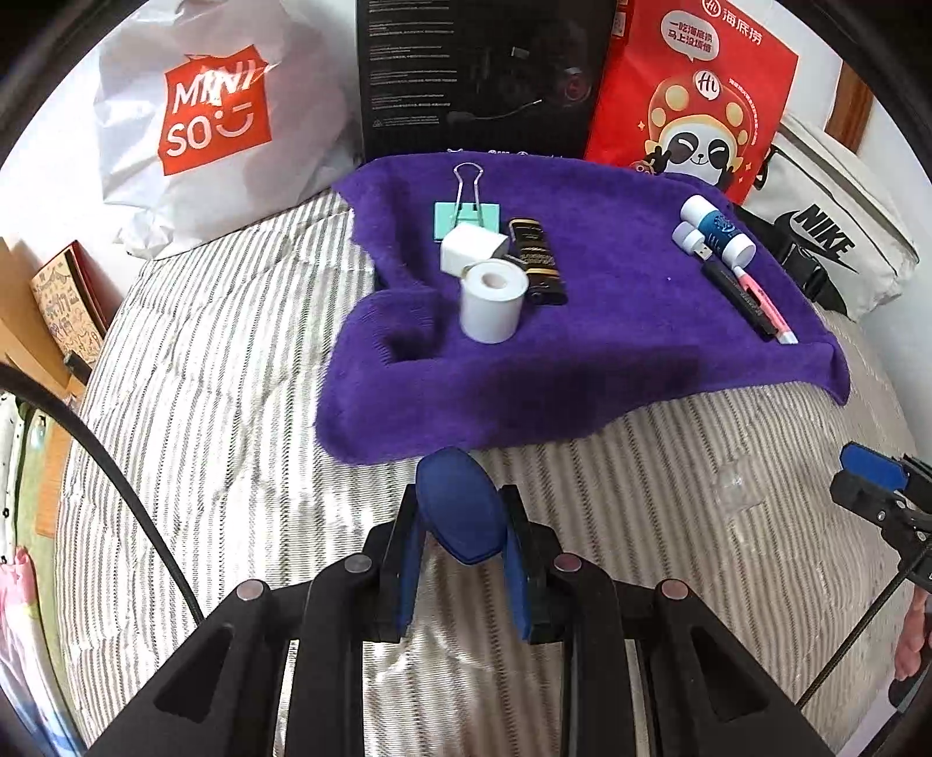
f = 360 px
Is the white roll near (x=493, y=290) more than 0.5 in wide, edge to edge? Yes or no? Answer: yes
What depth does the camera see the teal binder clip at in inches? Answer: about 8.0 in
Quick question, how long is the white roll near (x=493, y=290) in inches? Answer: about 1.6 in
